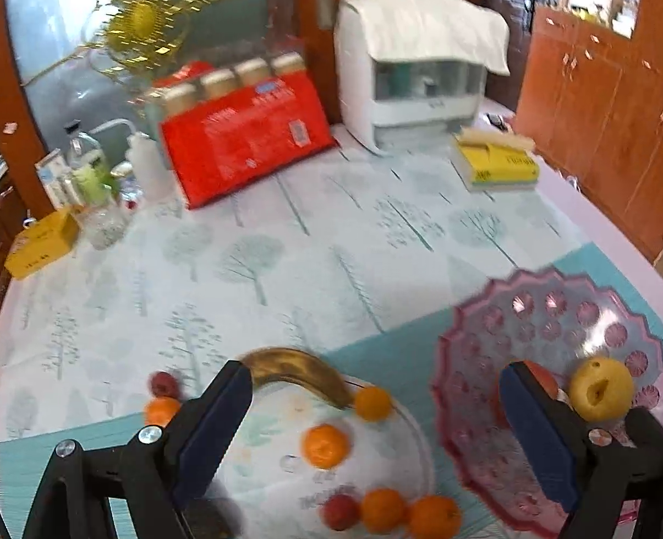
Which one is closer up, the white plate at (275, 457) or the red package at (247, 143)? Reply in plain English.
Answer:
Measured from the camera, the closer of the white plate at (275, 457) and the red package at (247, 143) is the white plate.
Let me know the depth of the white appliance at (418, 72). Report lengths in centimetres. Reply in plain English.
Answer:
The range from the camera to the white appliance at (418, 72) is 48.4cm.
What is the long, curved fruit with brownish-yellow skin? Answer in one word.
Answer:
Banana
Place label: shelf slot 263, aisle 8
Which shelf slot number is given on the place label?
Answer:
The shelf slot number is 263.
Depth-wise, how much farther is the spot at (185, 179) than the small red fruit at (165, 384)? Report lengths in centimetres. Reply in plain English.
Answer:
The spot at (185, 179) sits deeper in the scene than the small red fruit at (165, 384), by 18.4cm.
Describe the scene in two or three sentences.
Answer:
A table covered with a tree-patterned cloth holds several pieces of fruit, some on a round plate and some in a scalloped bowl. Toward the back are bottles, a red package, a white appliance with a cloth over it and some boxes. Two dark gripper fingers reach in from the bottom, and wooden cabinets stand in the background.
